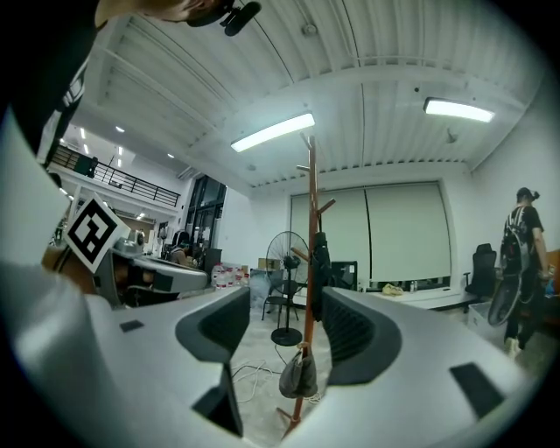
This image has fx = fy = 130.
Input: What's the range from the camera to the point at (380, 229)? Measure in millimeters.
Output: 2325 millimeters.
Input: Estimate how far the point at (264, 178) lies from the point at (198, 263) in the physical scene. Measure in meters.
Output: 2.60 meters.
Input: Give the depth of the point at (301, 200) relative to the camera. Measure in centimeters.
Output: 328 centimeters.
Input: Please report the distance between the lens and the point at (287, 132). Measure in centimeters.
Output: 144 centimeters.
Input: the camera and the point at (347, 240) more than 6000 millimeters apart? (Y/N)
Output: N.
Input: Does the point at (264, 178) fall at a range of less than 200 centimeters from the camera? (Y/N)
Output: N.
